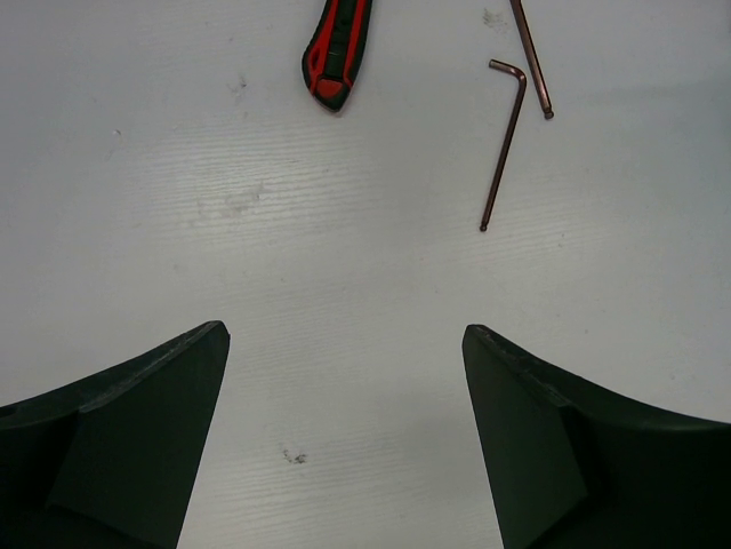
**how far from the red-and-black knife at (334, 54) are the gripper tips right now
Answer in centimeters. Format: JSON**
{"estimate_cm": 23.7}

